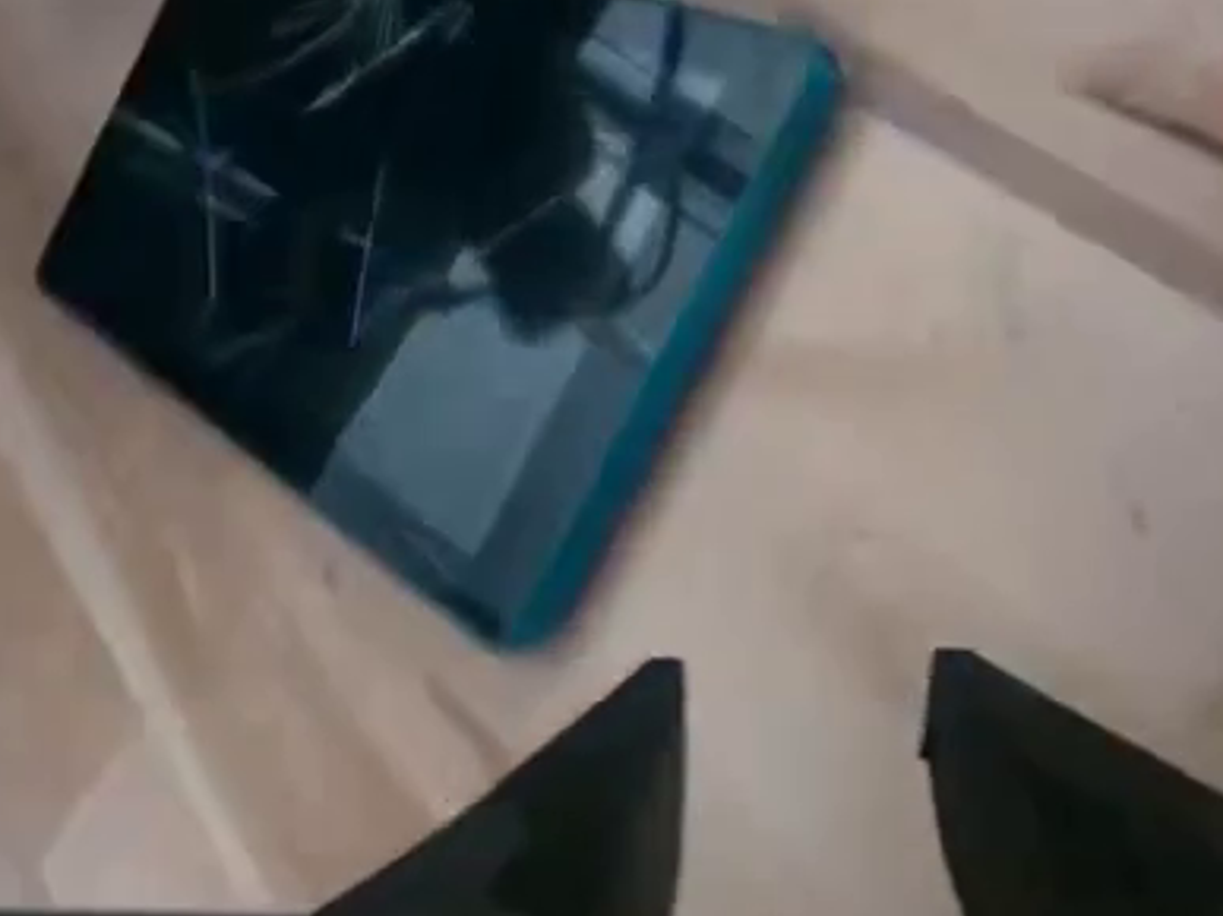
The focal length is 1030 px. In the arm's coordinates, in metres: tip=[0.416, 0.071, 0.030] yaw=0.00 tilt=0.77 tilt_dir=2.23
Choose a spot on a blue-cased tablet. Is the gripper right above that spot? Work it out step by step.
Blue-cased tablet: at (453, 159)
Spot straight below the gripper: (915, 706)
Error right in the image ≈ -0.082 m
Error up in the image ≈ 0.102 m
Image right, in the arm's axes = (cos(yaw), sin(yaw)) = (cos(0.00), sin(0.00)) = (1.000, 0.000)
Image up, in the arm's axes = (-sin(yaw), cos(yaw)) = (0.000, 1.000)
Move = error right × image right + error up × image up = -0.082 × (1.000, 0.000) + 0.102 × (0.000, 1.000) = (-0.082, 0.102) m
Target = tip + move = (0.416, 0.071) + (-0.082, 0.102) = (0.334, 0.173) m
Length of the move = √((-0.082)² + 0.102²) = 0.131 m
Lined up (within 0.02 m)? 0.131 ≥ 0.02, so no
